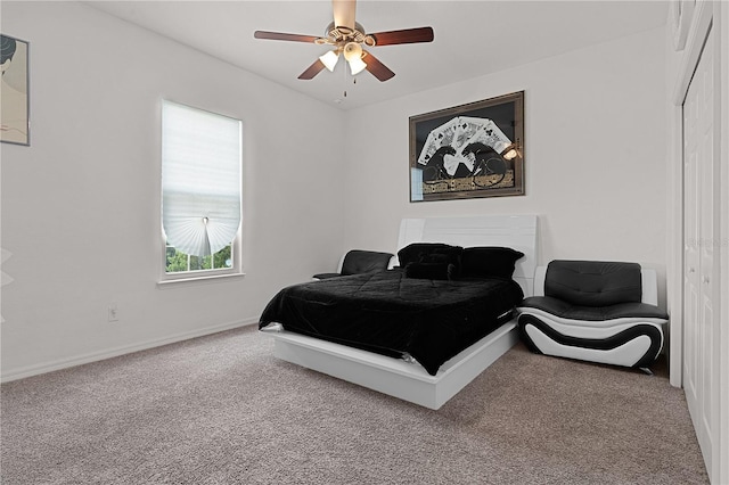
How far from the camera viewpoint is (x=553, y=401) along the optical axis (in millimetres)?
2373

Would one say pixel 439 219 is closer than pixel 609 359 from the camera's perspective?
No

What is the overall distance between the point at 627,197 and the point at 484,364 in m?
2.20

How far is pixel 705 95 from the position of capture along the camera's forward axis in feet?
5.95

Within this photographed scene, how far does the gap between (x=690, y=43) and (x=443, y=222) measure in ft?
9.77

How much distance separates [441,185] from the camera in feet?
15.5

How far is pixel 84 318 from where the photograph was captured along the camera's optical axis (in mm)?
3094

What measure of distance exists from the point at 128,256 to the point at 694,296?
4.25 meters

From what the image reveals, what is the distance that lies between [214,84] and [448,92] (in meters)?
2.78

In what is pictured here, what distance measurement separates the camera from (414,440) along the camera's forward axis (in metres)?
1.94

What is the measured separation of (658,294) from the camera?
11.1 ft

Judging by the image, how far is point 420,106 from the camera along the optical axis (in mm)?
4926

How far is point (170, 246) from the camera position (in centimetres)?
371

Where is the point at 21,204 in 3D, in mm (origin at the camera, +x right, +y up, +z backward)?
(-2557, 284, -2746)

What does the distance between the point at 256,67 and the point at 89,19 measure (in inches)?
62.2

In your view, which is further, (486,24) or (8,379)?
(486,24)

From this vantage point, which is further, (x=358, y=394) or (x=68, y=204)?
(x=68, y=204)

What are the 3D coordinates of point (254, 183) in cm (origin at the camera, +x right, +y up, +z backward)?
(-133, 71, -446)

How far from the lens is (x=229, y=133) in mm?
4230

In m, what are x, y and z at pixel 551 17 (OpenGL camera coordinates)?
(1.64, 1.97, -3.23)

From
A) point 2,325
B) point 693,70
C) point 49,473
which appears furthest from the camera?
point 2,325

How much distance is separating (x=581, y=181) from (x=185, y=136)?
13.5 ft

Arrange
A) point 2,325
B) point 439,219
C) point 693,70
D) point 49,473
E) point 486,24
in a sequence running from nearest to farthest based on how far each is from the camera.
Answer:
1. point 49,473
2. point 693,70
3. point 2,325
4. point 486,24
5. point 439,219
